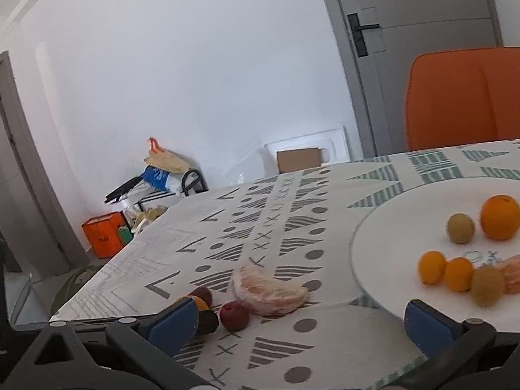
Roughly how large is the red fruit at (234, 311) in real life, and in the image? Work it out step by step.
True size ≈ 2.4 cm
Edges: (232, 301), (238, 330)
Apparent size = √((238 − 232)² + (330 − 301)²) = 30 px
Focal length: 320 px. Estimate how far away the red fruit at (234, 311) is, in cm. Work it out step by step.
Depth = focal length × true size ÷ apparent size = 320 × 2.4 ÷ 30 = 25.6 cm
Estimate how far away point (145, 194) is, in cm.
191.8
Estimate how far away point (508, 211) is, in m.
0.233
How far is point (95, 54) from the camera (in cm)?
166.2
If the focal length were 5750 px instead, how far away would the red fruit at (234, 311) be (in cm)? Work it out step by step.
Depth = focal length × true size ÷ apparent size = 5750 × 2.4 ÷ 30 = 460.0 cm
